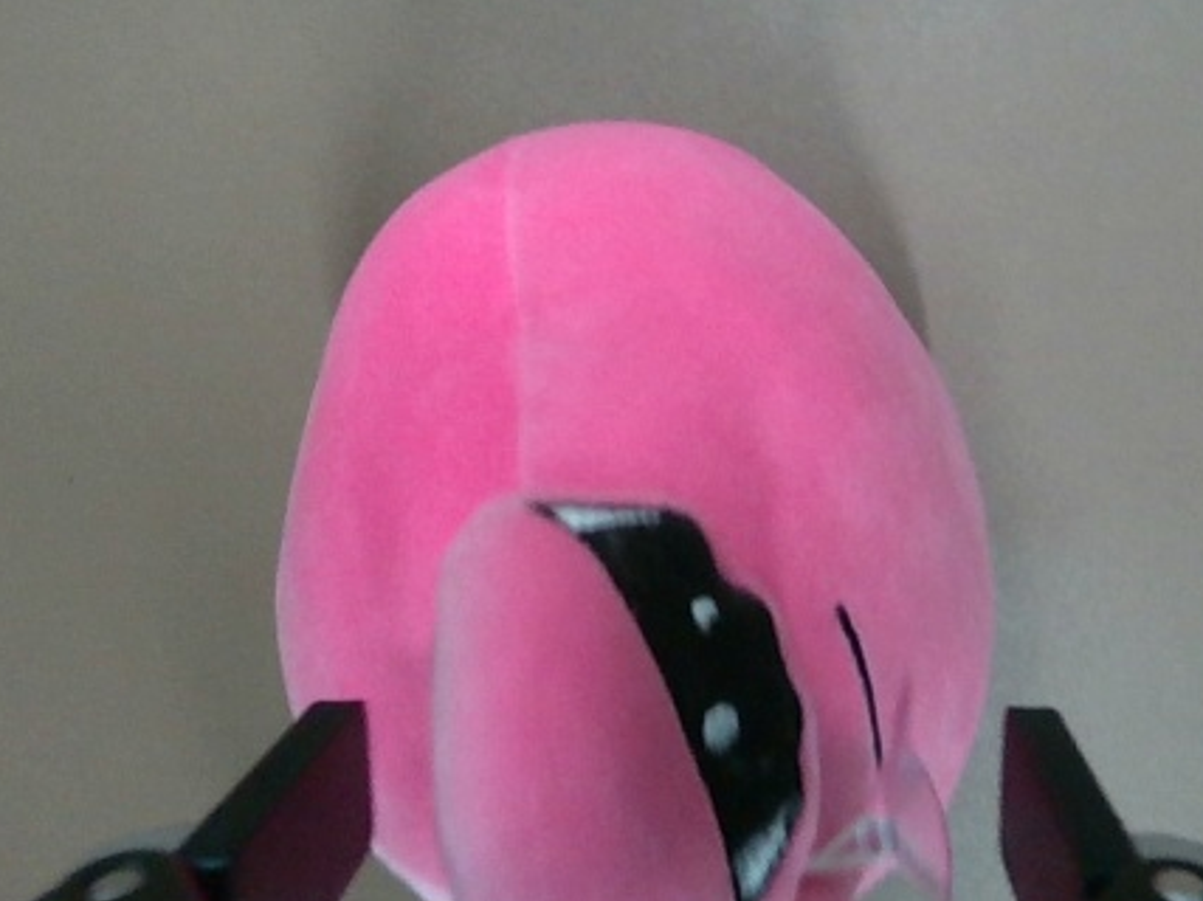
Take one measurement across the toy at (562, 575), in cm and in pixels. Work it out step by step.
Actual size ≈ 12.4 cm
Edge pixels: (280, 575), (990, 575)
Apparent size = 990 - 280 = 710 px
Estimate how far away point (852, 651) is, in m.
0.17
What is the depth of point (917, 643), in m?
0.18
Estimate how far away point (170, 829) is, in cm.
27.4
